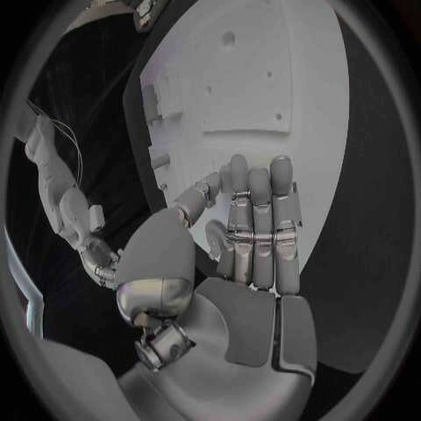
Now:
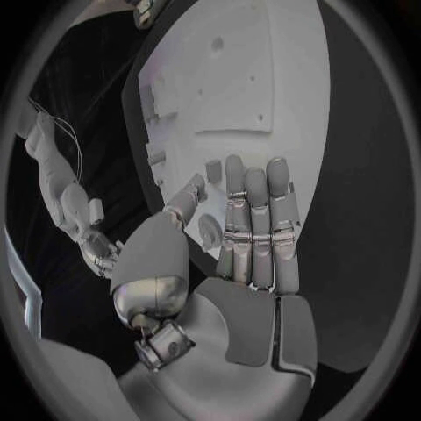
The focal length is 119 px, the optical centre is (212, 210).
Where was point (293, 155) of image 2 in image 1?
[312, 158]
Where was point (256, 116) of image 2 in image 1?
[274, 115]
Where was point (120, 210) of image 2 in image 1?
[122, 215]
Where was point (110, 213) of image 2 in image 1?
[110, 220]
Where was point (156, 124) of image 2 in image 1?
[160, 126]
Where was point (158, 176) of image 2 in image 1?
[161, 180]
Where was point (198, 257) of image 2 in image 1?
[205, 265]
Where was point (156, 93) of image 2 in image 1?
[160, 92]
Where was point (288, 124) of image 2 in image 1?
[306, 124]
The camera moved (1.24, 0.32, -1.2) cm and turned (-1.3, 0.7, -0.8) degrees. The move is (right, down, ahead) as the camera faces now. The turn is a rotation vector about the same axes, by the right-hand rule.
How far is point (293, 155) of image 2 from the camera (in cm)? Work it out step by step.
Match in image 1: (312, 158)
Lens distortion: too large to triangulate
Depth ≈ 9.2 cm
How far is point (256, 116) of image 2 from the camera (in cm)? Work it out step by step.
Match in image 1: (274, 115)
Lens distortion: too large to triangulate
Depth ≈ 9.4 cm
